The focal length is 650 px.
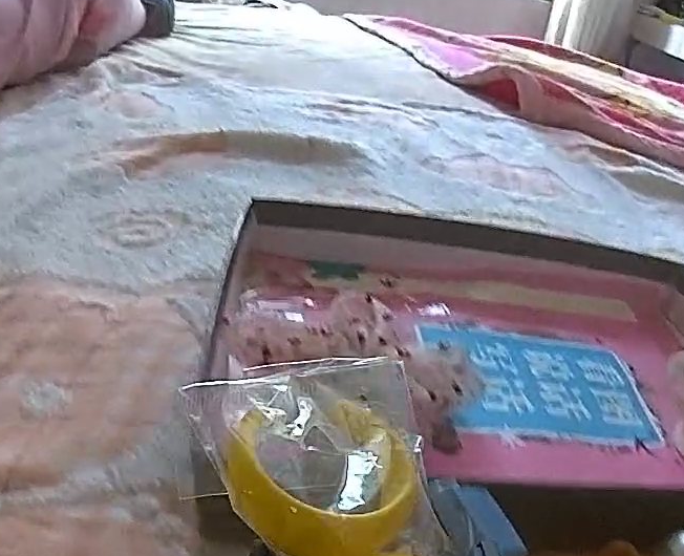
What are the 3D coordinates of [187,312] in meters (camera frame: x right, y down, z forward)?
(-0.084, 0.017, 0.346)

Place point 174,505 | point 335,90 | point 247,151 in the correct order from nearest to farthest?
point 174,505
point 247,151
point 335,90

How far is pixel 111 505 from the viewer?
214 mm

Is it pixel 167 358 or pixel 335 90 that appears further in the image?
pixel 335 90

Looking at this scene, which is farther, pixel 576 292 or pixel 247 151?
pixel 247 151

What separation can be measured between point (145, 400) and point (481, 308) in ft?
0.668

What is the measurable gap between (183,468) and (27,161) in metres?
0.381

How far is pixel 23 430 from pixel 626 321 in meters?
0.363

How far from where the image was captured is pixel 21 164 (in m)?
0.497

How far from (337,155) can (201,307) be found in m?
0.274

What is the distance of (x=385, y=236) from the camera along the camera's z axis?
1.330 ft

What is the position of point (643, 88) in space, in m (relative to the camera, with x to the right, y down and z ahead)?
(0.779, -0.535, 1.541)

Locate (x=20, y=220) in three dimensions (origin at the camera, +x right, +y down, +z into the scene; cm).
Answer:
(-22.5, -4.9, 41.7)

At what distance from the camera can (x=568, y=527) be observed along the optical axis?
0.211 meters

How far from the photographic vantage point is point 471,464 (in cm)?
25.9

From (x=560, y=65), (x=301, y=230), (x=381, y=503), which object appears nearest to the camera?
(x=381, y=503)

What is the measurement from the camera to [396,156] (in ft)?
2.016

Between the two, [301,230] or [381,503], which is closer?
[381,503]

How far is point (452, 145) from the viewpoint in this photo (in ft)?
2.220

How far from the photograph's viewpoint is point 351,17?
5.471 ft

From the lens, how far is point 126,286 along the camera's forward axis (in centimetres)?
36.2

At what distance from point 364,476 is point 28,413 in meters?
0.194

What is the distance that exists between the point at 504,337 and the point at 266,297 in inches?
5.24
